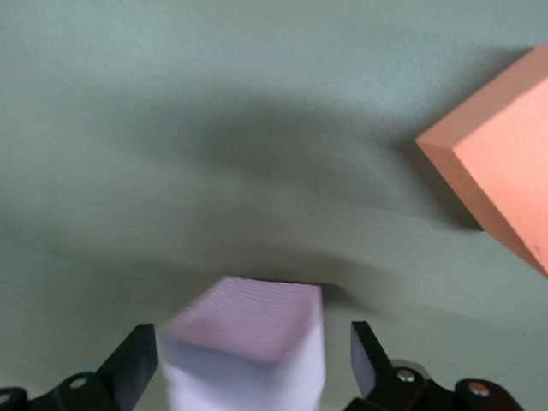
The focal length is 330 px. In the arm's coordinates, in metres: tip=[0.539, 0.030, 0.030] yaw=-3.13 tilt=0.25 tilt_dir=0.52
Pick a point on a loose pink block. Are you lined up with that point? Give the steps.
Loose pink block: pixel (248, 342)
Where the gripper would land: (254, 327)
Error right in the picture ~ 0.005 m
Error up in the picture ~ 0.011 m (as if seen from straight overhead; perspective puts the point's pixel below the landing spot)
Picture right, in the arm's axes = (cos(yaw), sin(yaw)) = (cos(-3.13), sin(-3.13)) = (-1.000, -0.012)
Picture up, in the arm's axes = (-sin(yaw), cos(yaw)) = (0.012, -1.000)
Move = error right * picture right + error up * picture up = 0.005 * (-1.000, -0.012) + 0.011 * (0.012, -1.000) = (-0.005, -0.011) m
Goal = tip + move = (0.539, 0.030) + (-0.005, -0.011) = (0.534, 0.019) m
Length of the move = sqrt((-0.005)**2 + (-0.011)**2) = 0.012 m
Lined up (within 0.02 m)? 0.012 < 0.02, so yes
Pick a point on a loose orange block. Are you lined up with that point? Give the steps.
Loose orange block: pixel (501, 171)
Where the gripper would land: (254, 327)
Error right in the picture ~ 0.088 m
Error up in the picture ~ 0.083 m
Picture right, in the arm's axes = (cos(yaw), sin(yaw)) = (cos(-3.13), sin(-3.13)) = (-1.000, -0.012)
Picture up, in the arm's axes = (-sin(yaw), cos(yaw)) = (0.012, -1.000)
Move = error right * picture right + error up * picture up = 0.088 * (-1.000, -0.012) + 0.083 * (0.012, -1.000) = (-0.087, -0.084) m
Goal = tip + move = (0.539, 0.030) + (-0.087, -0.084) = (0.452, -0.054) m
Length of the move = sqrt((-0.087)**2 + (-0.084)**2) = 0.121 m
Lined up (within 0.02 m)? 0.121 >= 0.02, so no
